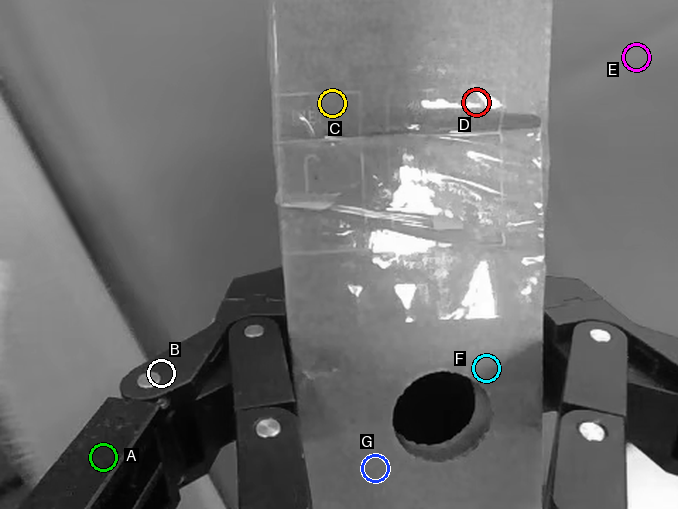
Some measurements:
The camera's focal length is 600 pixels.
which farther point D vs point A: point D
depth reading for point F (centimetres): 12
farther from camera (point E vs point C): point E
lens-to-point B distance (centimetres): 11
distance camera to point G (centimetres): 13
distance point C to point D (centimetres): 3
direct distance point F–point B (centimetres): 6
